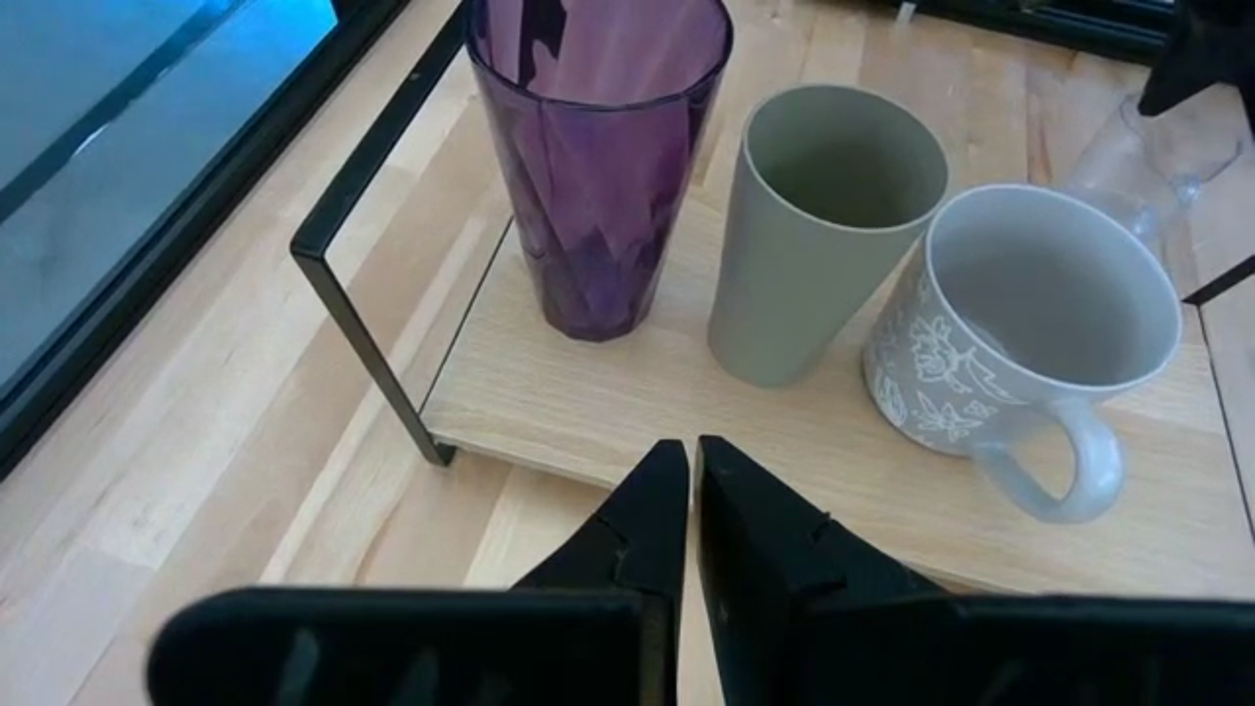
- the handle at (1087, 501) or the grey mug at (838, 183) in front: The handle
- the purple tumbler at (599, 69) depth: 26.1 cm
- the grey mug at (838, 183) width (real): 6.4 cm
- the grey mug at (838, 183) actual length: 13.0 cm
